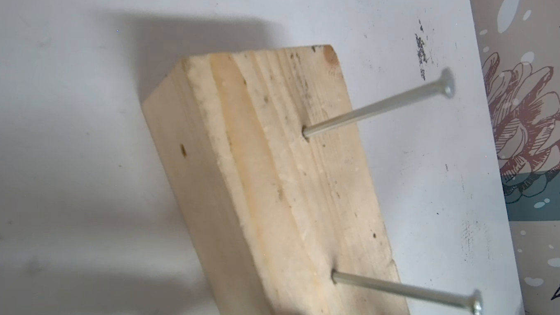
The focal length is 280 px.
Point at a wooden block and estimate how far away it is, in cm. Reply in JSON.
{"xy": [275, 196], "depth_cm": 9.4}
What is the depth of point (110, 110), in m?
0.099
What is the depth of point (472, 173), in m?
0.386
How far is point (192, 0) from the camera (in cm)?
12.6
